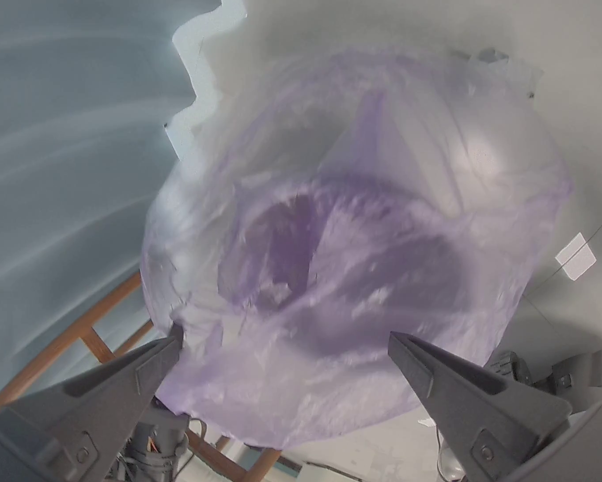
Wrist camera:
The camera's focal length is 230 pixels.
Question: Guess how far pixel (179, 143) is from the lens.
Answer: I'd say 49.1 cm.

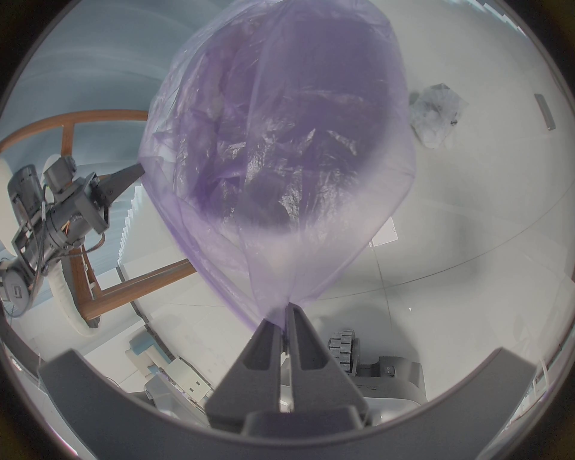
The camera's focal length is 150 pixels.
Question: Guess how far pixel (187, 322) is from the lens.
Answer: I'd say 88.5 cm.

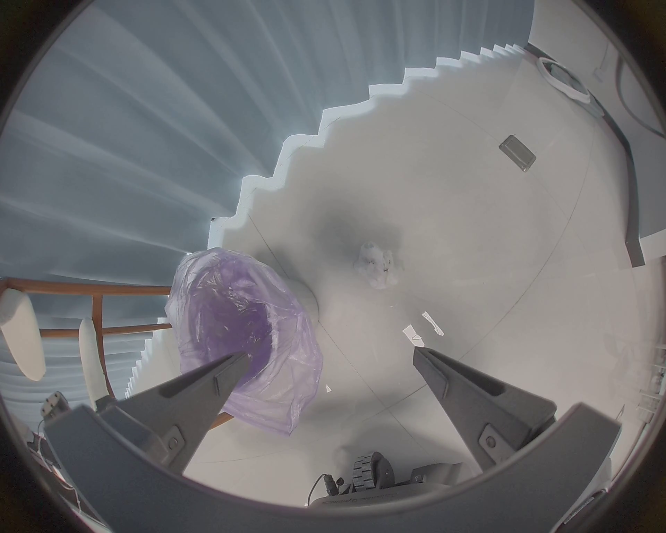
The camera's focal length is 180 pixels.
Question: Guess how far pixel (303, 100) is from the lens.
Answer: I'd say 41.2 cm.

